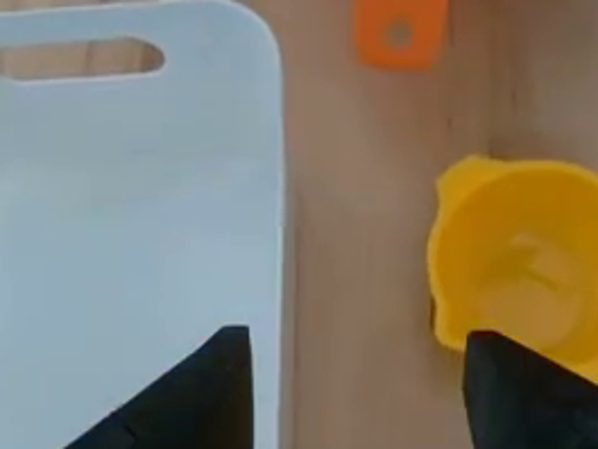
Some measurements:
What's the distance to the point at [84, 329] from the camera position (cm)? Just the number.
Answer: 24.9
Quick one: depth of the point at [30, 107] (cm)? Just the number.
Answer: 24.4
If I'm looking through this camera, how far away is the point at [69, 202] (cm)? Just the number.
Answer: 26.7
Which has more distance from the camera: the point at [211, 366] or the point at [501, 232]?
Answer: point at [501, 232]
What's the depth of the point at [426, 373] in this frame (cm)? Just the number.
Answer: 23.2
what is distance of the point at [510, 182] to the camera
I need it in cm. Just the number.
Answer: 22.3
